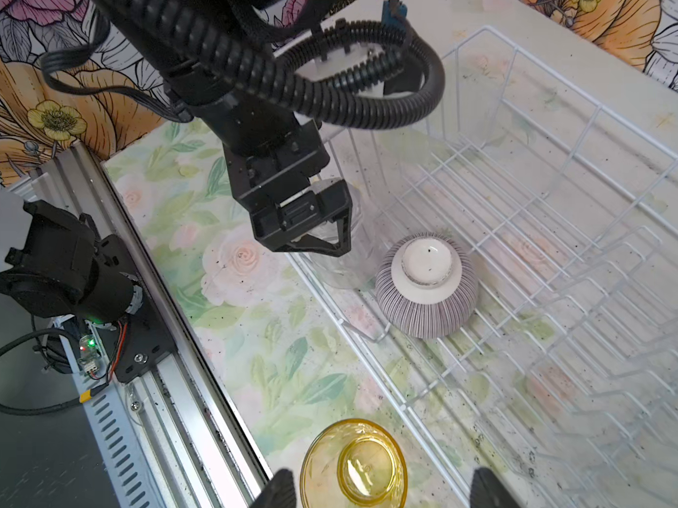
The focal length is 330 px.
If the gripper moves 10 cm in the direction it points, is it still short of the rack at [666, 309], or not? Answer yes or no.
Yes.

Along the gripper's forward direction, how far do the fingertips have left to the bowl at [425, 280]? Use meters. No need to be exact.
0.22 m.

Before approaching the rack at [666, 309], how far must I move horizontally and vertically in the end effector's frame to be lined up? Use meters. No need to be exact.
Right by 0.32 m; down by 0.08 m.

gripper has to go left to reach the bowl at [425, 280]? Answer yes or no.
No.

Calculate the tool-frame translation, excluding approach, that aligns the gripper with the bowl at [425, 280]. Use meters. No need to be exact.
Right by 0.04 m; down by 0.04 m.

